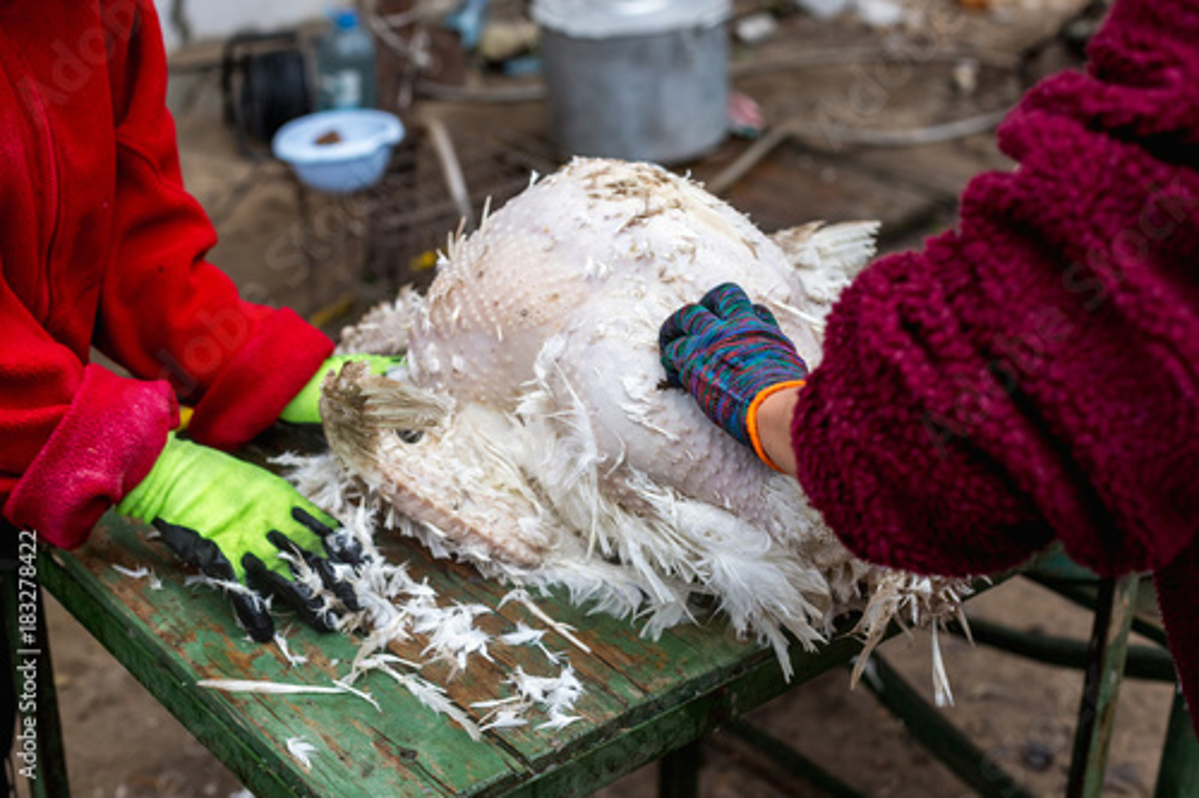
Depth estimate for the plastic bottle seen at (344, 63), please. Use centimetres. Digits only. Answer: 319.0
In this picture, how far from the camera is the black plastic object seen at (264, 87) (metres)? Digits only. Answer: 3.020
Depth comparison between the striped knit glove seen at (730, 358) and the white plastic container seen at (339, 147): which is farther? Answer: white plastic container
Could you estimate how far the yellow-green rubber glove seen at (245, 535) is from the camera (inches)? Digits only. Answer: 56.5
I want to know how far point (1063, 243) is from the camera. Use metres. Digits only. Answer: 1.148
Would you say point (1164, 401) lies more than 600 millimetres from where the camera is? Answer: yes
